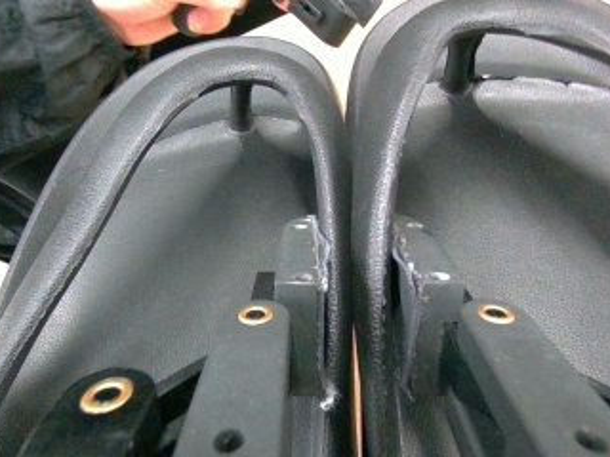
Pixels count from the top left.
| more distant: point (187, 292) or point (345, 65) | point (345, 65) |
| farther of point (591, 334) and point (565, 88) | point (565, 88) |
| point (142, 320) camera distance | 16.6 cm |
| distance from camera to point (204, 158) | 19.5 cm |
| direct distance point (565, 88)–point (591, 334) | 11.3 cm |
| point (157, 195) depth from viewpoint | 19.0 cm |
